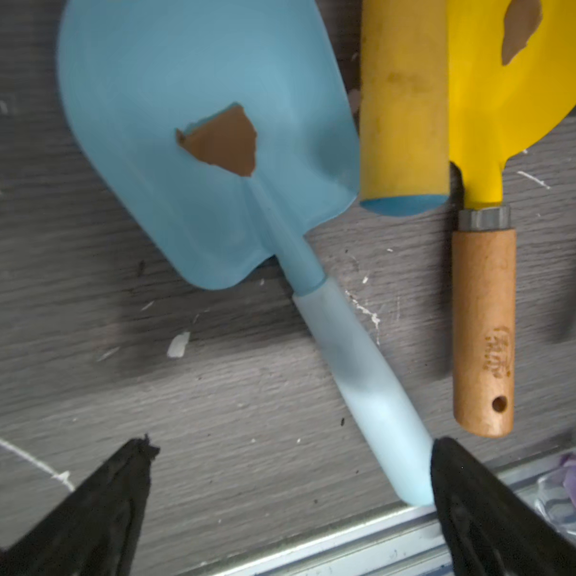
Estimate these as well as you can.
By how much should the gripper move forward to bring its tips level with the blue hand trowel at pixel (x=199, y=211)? Measured along the approach axis, the fingertips are short of the blue hand trowel at pixel (x=199, y=211) by 40mm.
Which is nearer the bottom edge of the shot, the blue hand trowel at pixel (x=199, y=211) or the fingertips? The fingertips are nearer the bottom of the shot than the blue hand trowel at pixel (x=199, y=211).
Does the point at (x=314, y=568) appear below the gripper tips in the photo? Yes.
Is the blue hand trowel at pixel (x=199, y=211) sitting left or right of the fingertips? Measured against the claw, the blue hand trowel at pixel (x=199, y=211) lies left.
